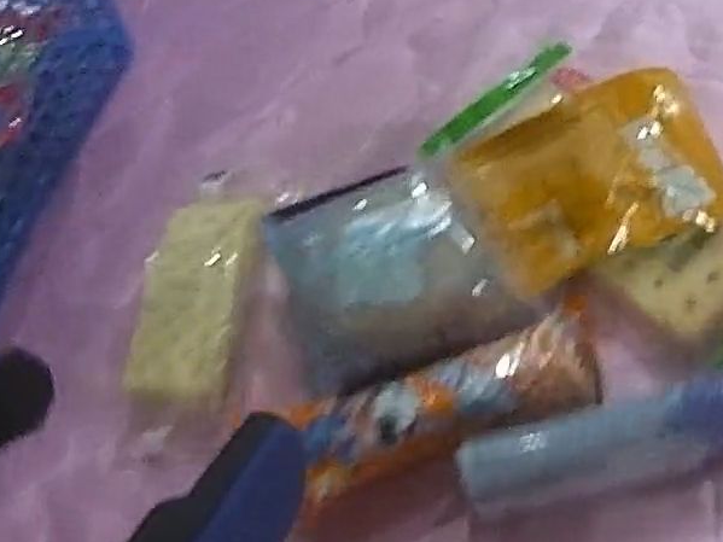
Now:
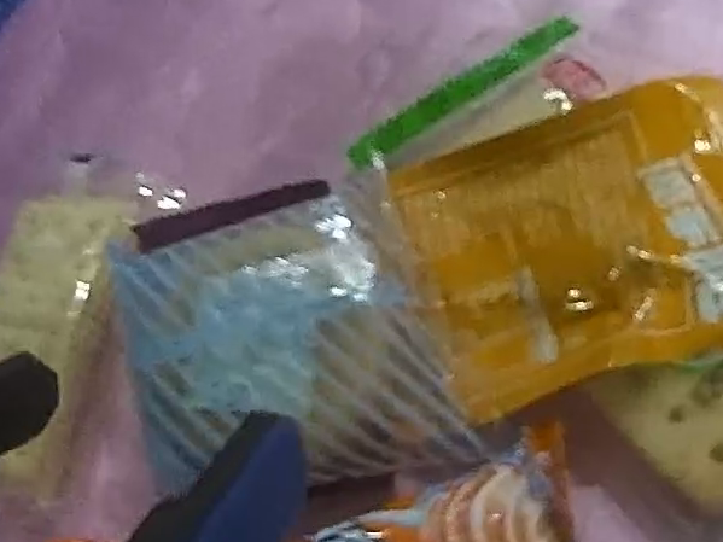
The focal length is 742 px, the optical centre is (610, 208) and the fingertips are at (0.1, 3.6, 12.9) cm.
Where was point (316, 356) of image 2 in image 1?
[420, 267]
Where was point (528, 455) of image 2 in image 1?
[563, 313]
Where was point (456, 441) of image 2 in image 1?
[514, 310]
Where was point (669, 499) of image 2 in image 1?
[659, 336]
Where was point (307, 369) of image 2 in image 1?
[414, 276]
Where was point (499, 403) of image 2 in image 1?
[539, 285]
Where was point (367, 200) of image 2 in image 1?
[442, 173]
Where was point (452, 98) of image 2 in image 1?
[491, 103]
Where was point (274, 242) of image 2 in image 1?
[383, 202]
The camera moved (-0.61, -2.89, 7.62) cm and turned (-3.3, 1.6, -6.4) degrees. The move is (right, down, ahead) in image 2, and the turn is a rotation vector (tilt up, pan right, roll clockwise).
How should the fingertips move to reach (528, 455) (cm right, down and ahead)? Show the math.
Same point in image 1: (563, 313)
Lens distortion: small
Corrected for the turn = (563, 313) rotated by (3.3, -1.6, 6.4) degrees = (534, 263)
Parallax in y = 263 - 455 = -192 px
Pixels from centre = 263 - 208 = 55 px
Depth = (focal length × move down - pixels from centre × move ahead) / parallax = (742 × (-2.89) - 55 × 7.62) / (-192) = (-2144.38 - 419.1) / (-192) = -2563.48 / (-192) = 13.4 cm
Right of the camera ≈ -1.5 cm
Down from the camera ≈ 4.6 cm
From the fingertips = (right, down, depth) - fingertips = (-1.5, 4.6, 13.4) - (0.1, 3.6, 12.9) = (-1.6, 1.0, 0.5) cm
Is that point where the fingertips would close? maybe
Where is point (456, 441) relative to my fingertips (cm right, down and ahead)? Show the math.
Same point in image 1: (514, 310)
Lens distortion: small
Corrected for the turn = (514, 310) rotated by (3.3, -1.6, 6.4) degrees = (485, 255)
Parallax in y = 255 - 441 = -186 px
Pixels from centre = 255 - 208 = 47 px
Depth = (focal length × move down - pixels from centre × move ahead) / parallax = (742 × (-2.89) - 47 × 7.62) / (-186) = (-2144.38 - 358.14) / (-186) = -2502.52 / (-186) = 13.5 cm
Right of the camera ≈ -2.9 cm
Down from the camera ≈ 4.4 cm
From the fingertips = (right, down, depth) - fingertips = (-2.9, 4.4, 13.5) - (0.1, 3.6, 12.9) = (-3.0, 0.8, 0.6) cm
Is that point where the fingertips would close? maybe
